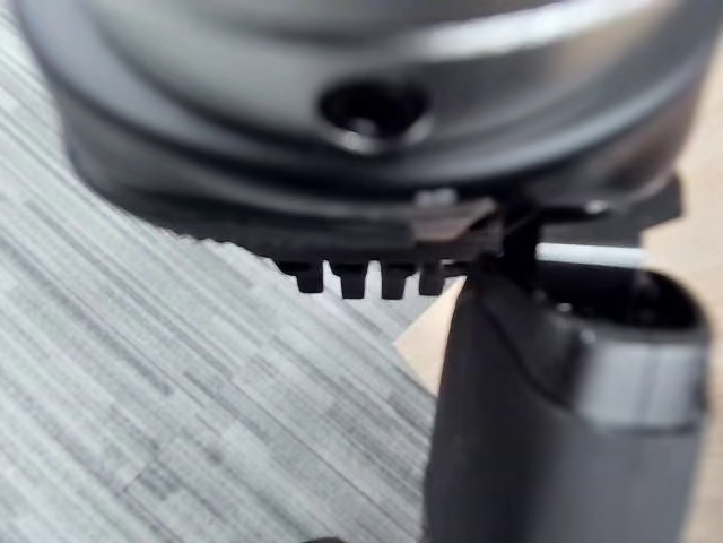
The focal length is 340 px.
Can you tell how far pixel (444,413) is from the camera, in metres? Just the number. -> 0.065
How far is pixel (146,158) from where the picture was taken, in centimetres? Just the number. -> 4.4
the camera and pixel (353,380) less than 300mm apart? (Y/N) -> N
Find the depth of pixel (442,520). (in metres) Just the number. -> 0.063
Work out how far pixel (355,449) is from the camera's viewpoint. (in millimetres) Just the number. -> 521
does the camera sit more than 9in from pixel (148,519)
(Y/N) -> Y
